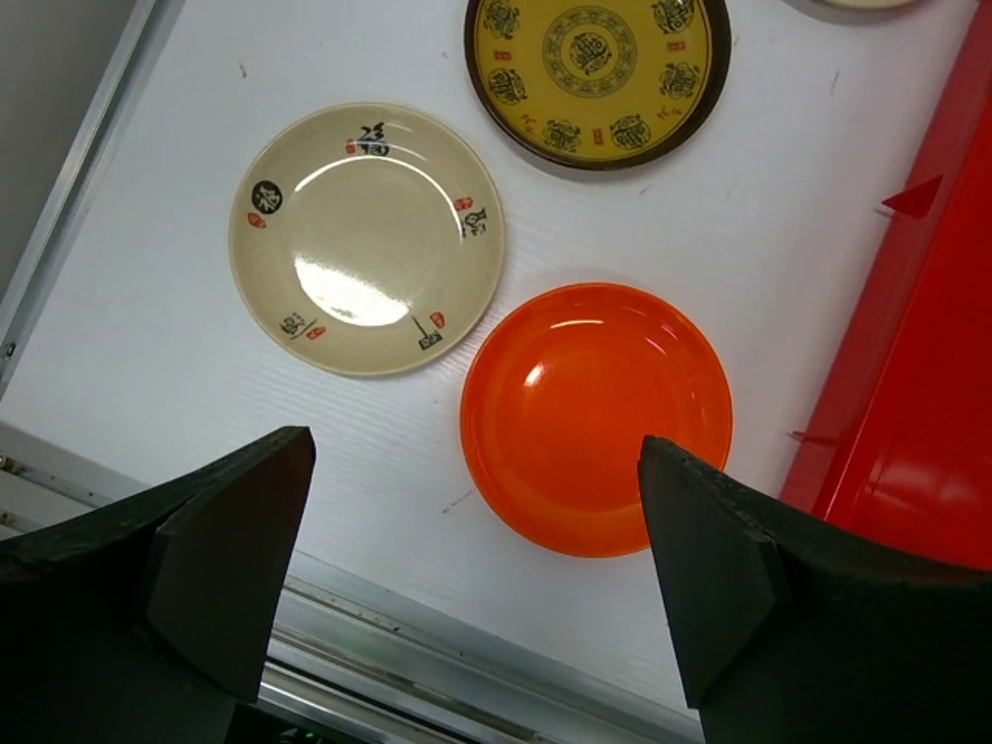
(1) Toward which side of the frame must the orange plate at (591, 368) be moved to get to the cream plate at (369, 233)? Say left or right.
Solution: left
(2) Moving the orange plate at (591, 368) toward the cream plate at (369, 233): up or down, as seen in the picture?
Solution: up
(3) Can you tell me whether moving the gripper 9 cm forward would bring its fingertips beyond the orange plate at (591, 368)? True or false?
Solution: False.
